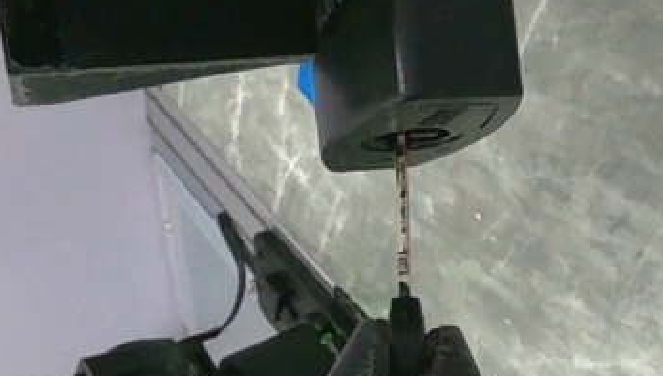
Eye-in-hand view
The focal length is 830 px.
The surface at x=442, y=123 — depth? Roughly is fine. Approx. 5 inches.
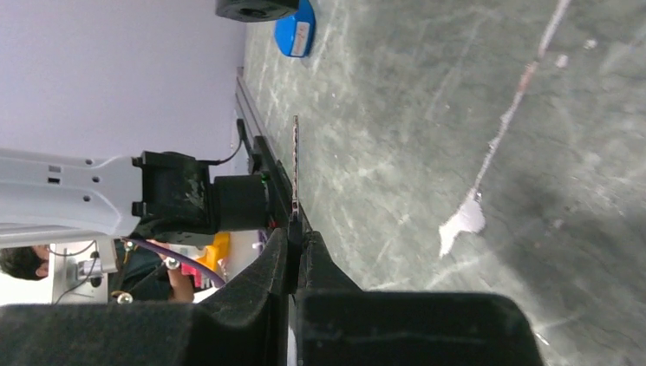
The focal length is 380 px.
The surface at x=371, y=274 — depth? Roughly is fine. Approx. 9 inches.
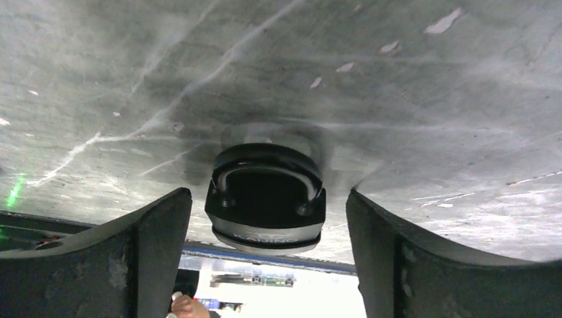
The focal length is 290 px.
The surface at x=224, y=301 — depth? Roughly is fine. Approx. 44 inches.
